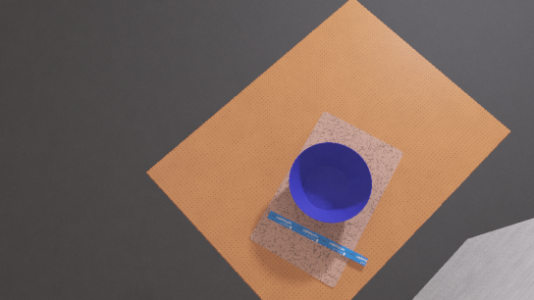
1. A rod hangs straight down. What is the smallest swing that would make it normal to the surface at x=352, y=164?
56 deg
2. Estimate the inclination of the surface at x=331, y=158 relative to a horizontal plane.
54 deg
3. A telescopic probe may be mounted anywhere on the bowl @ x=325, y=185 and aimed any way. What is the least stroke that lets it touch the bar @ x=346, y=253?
46 millimeters
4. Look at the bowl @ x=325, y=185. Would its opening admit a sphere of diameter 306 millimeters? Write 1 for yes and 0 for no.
0
